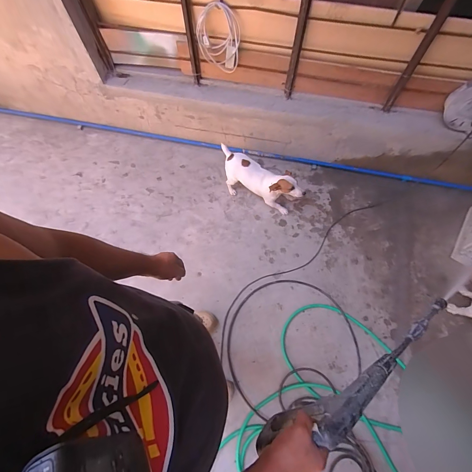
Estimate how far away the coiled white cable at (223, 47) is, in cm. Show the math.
Endpoints: (221, 0), (220, 69)
Real span ≈ 33.9 cm
Span in pixels = sqrt((221 - 220)^2 + (69 - 0)^2) = 69 px
Focal length ≈ 280 px
Depth = focal length * real span / span in pixels = 280 * 33.9 / 69 = 137.6 cm
